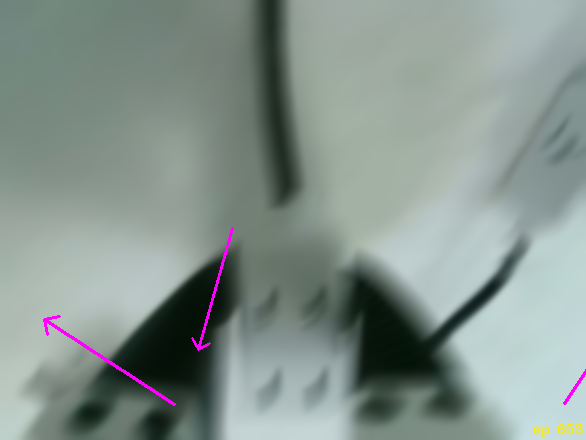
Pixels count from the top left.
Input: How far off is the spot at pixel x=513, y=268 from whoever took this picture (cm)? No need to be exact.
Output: The spot at pixel x=513, y=268 is at a depth of 16 cm.
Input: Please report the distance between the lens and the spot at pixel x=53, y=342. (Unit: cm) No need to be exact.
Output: The spot at pixel x=53, y=342 is at a depth of 12 cm.
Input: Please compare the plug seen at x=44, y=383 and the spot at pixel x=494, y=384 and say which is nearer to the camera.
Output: Depth-wise, of the plug seen at x=44, y=383 and the spot at pixel x=494, y=384, the nearer is the plug seen at x=44, y=383.
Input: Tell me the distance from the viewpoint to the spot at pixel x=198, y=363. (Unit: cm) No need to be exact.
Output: The distance from the camera to the spot at pixel x=198, y=363 comes out to 9 cm.
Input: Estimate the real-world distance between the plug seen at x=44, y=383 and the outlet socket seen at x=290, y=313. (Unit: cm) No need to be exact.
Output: Between the plug seen at x=44, y=383 and the outlet socket seen at x=290, y=313, the distance is 8 cm.
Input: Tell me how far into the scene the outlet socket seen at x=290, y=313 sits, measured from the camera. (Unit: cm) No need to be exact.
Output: The outlet socket seen at x=290, y=313 sits 11 cm from the camera.
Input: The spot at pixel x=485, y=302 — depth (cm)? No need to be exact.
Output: The spot at pixel x=485, y=302 lies at roughly 15 cm from the camera.
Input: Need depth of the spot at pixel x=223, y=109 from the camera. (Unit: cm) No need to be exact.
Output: The z-distance from the camera to the spot at pixel x=223, y=109 is 11 cm.
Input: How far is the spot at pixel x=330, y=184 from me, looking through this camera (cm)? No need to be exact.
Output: The estimated depth of the spot at pixel x=330, y=184 from the camera is 13 cm.
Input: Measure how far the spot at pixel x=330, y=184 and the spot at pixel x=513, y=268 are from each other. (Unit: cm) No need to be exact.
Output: Taking depth into account, the spot at pixel x=330, y=184 and the spot at pixel x=513, y=268 are 9 cm apart.
